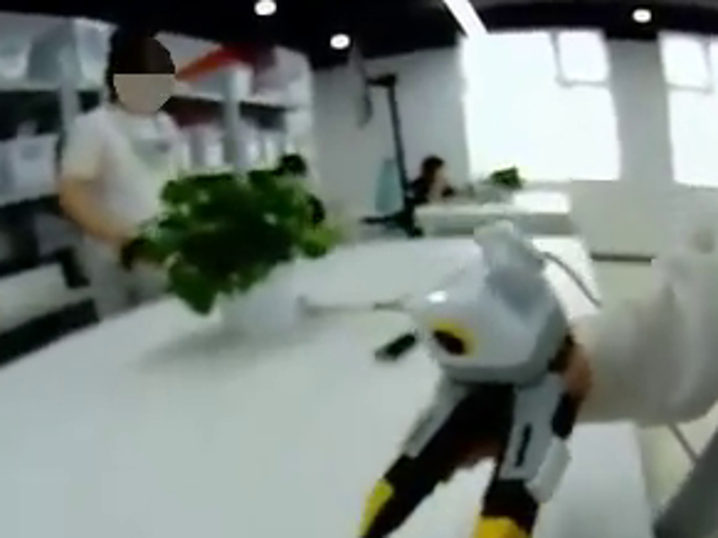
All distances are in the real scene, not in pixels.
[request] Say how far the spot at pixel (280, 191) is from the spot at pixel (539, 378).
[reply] 2.3 ft
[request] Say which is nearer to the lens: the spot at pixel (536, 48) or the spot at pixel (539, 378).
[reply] The spot at pixel (539, 378)
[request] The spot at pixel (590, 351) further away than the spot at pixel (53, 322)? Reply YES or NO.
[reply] NO
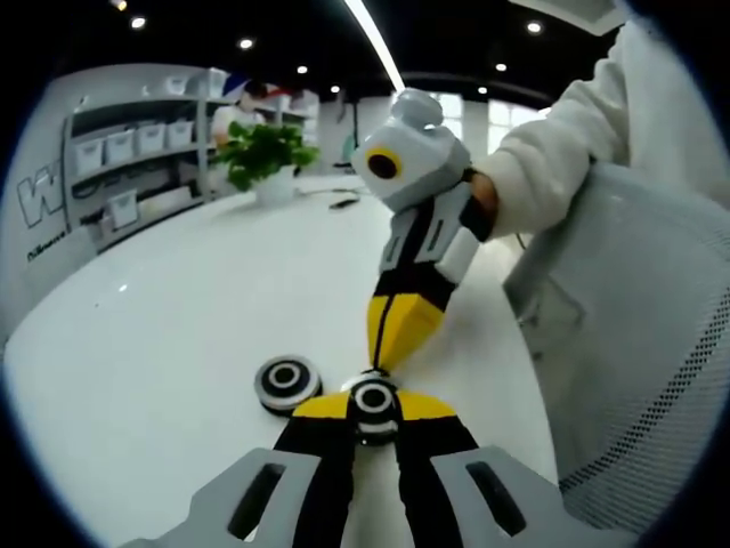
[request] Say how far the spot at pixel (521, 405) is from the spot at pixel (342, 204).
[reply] 2.0 ft
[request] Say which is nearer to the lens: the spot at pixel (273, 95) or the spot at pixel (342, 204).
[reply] The spot at pixel (342, 204)
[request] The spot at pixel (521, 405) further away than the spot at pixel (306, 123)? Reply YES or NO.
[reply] NO
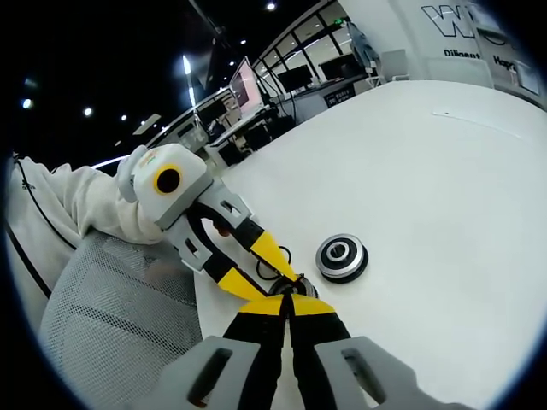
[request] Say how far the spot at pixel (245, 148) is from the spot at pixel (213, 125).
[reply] 3.0 ft
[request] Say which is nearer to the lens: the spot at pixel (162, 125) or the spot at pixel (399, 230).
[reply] The spot at pixel (399, 230)
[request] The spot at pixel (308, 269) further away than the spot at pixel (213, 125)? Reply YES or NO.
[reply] NO
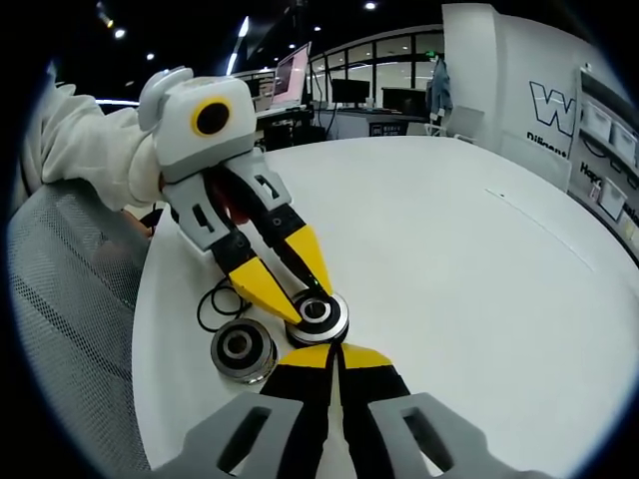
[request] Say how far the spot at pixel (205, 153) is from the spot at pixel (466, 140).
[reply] 7.3 ft
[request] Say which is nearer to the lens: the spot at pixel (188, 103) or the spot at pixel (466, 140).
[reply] The spot at pixel (188, 103)
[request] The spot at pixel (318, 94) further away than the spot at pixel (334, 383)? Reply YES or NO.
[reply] YES
